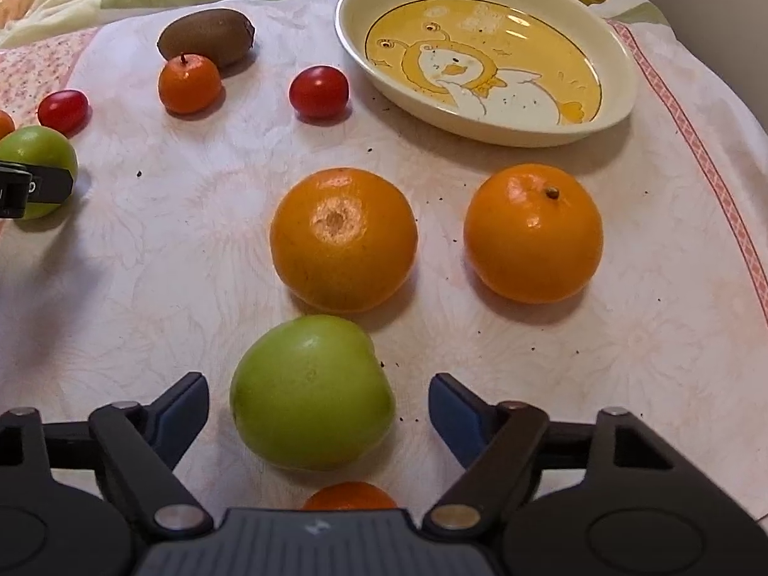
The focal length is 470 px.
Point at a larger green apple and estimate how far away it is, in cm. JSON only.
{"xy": [311, 398], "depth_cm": 13.9}
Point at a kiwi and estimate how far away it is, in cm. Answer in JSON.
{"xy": [220, 34], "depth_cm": 27.0}
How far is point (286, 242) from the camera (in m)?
0.18
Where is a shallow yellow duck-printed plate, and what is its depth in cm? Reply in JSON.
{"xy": [483, 51], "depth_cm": 28.1}
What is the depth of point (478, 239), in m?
0.18
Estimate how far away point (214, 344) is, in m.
0.20
